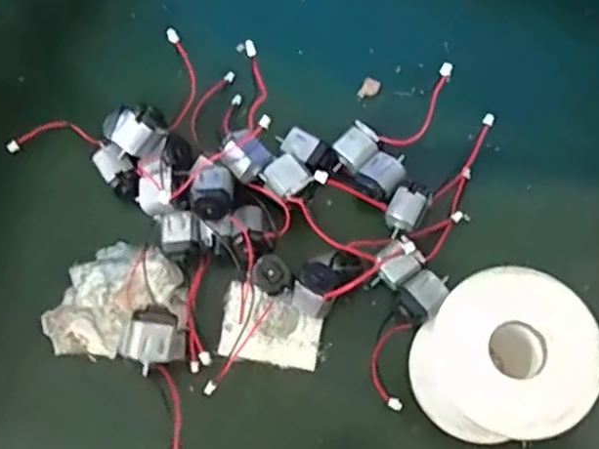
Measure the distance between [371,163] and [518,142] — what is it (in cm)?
8.2

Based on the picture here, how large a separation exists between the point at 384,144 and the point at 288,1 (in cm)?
11.1

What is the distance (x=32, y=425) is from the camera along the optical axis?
505 millimetres

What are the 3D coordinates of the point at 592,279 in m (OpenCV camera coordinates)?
(0.142, 0.027, 0.331)

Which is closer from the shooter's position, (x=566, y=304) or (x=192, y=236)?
(x=566, y=304)

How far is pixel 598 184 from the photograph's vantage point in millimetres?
349

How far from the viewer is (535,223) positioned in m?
0.344

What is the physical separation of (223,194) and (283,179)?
29 millimetres

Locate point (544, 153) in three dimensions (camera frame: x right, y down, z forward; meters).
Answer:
(0.127, -0.037, 0.355)

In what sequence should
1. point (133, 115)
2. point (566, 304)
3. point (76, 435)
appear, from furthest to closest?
point (76, 435)
point (133, 115)
point (566, 304)

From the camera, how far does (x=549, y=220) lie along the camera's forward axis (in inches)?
13.55

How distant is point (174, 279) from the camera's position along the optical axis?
331mm

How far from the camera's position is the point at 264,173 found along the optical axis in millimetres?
321

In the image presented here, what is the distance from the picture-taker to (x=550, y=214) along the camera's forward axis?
1.134ft

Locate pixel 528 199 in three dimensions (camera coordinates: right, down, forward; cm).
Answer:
(11.6, -1.3, 34.8)

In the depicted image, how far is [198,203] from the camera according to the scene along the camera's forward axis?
1.017 ft

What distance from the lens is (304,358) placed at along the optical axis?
32.0 centimetres

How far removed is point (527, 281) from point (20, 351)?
365 millimetres

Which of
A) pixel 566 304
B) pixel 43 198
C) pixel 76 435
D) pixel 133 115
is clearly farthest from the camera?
pixel 76 435

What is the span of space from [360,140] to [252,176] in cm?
5.9

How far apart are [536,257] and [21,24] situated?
0.296 metres

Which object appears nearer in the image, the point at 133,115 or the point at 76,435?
the point at 133,115

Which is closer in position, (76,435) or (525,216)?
(525,216)
